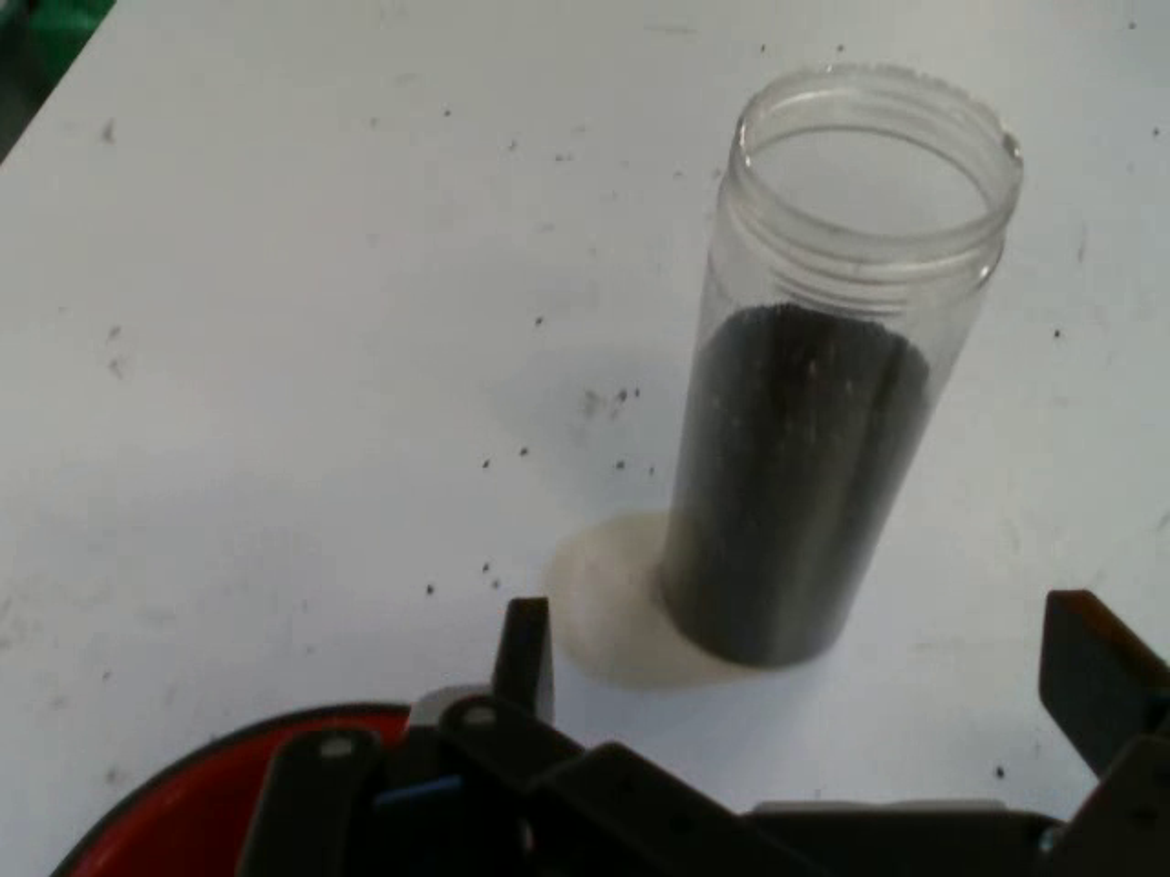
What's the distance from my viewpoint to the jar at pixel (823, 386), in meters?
0.250 m
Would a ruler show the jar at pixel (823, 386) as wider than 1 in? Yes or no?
yes
